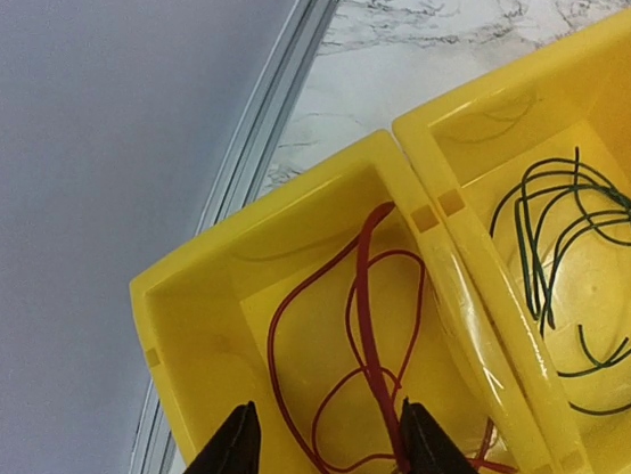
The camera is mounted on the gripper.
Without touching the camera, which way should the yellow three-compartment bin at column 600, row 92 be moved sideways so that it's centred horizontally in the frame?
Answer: Left.
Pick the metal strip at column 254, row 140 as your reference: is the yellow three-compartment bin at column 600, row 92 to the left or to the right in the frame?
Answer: Right.
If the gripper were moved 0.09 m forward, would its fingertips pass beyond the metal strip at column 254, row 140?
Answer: No.
